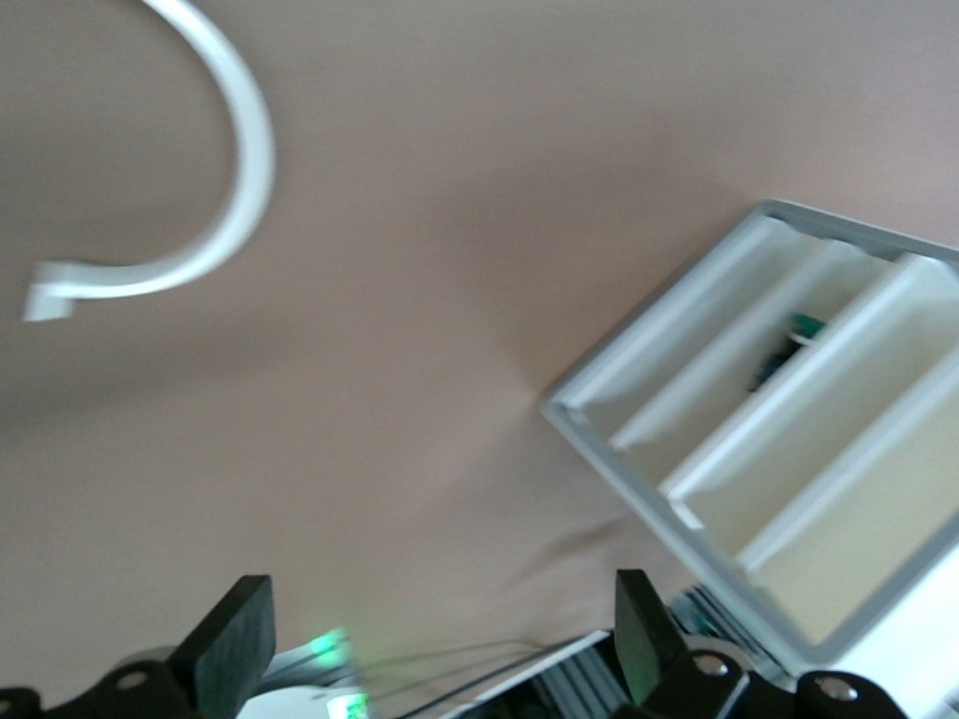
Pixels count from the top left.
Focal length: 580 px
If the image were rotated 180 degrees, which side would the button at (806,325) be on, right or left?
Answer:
Left
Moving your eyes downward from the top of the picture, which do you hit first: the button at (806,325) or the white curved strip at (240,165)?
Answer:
The white curved strip
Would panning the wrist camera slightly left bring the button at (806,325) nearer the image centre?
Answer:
No
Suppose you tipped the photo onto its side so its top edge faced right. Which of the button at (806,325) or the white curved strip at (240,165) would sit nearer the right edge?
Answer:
The white curved strip
